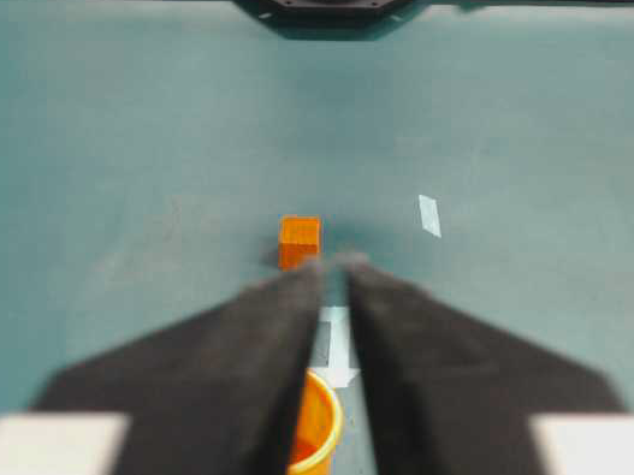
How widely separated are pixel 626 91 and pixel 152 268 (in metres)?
0.452

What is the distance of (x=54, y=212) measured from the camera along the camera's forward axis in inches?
21.28

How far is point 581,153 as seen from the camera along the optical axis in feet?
1.989

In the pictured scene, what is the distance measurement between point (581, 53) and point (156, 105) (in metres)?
0.404

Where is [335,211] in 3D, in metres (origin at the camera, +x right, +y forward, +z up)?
(0.013, 0.547, 0.019)

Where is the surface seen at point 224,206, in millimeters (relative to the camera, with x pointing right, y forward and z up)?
(-66, 548, 22)

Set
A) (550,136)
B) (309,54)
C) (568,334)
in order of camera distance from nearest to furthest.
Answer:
(568,334), (550,136), (309,54)

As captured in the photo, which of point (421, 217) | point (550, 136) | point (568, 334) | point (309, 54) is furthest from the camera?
point (309, 54)

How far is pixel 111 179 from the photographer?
57.1 centimetres

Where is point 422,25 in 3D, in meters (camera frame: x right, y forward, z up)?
(0.107, 0.773, 0.213)

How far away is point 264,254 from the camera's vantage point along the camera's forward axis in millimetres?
510

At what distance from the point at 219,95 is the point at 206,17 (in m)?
0.156

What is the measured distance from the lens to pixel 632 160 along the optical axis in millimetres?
600

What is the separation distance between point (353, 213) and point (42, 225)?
216 millimetres

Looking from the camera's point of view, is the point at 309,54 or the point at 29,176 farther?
the point at 309,54

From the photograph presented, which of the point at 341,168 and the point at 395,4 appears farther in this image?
the point at 395,4

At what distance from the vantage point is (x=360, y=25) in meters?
0.768

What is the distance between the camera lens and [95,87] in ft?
2.211

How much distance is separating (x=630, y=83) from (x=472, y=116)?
16.6 centimetres

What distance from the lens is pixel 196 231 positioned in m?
0.527

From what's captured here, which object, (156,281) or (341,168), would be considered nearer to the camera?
(156,281)

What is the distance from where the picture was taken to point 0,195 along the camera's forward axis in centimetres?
55.5

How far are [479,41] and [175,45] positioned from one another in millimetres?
295
